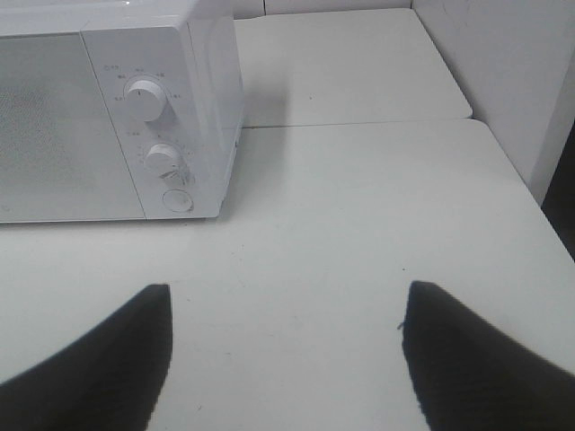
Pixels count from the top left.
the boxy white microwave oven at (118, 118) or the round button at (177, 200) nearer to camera boxy white microwave oven
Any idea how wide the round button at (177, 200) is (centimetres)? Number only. 3.6
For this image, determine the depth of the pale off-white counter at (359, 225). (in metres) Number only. 0.553
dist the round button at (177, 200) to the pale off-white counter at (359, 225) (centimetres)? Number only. 22.4
